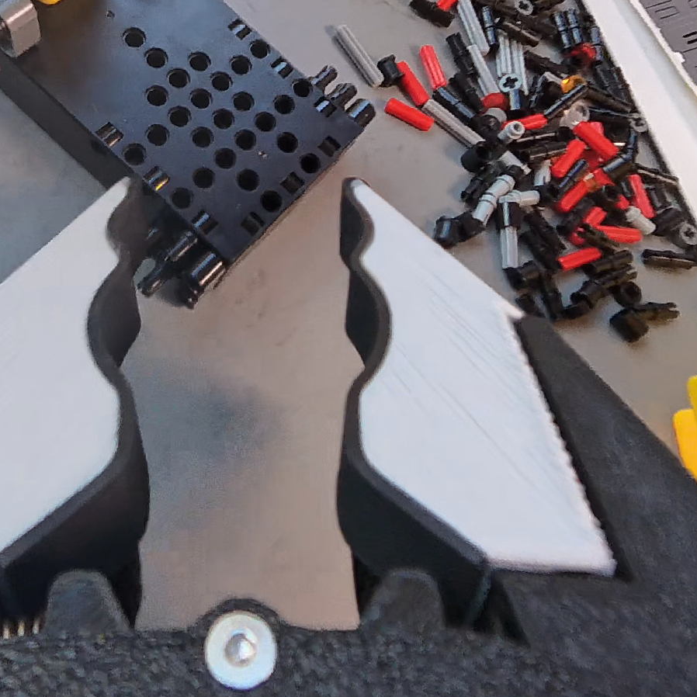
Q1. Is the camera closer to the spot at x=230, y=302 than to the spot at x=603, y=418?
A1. No

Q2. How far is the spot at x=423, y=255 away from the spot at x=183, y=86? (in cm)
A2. 9.0 cm

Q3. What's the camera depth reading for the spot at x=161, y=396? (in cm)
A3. 16.0 cm

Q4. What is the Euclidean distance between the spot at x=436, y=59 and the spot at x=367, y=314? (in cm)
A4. 14.6 cm

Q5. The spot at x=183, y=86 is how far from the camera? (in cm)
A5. 15.4 cm

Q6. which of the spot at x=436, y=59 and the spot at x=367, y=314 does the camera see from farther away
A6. The spot at x=436, y=59

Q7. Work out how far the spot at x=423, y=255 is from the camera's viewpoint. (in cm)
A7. 11.1 cm

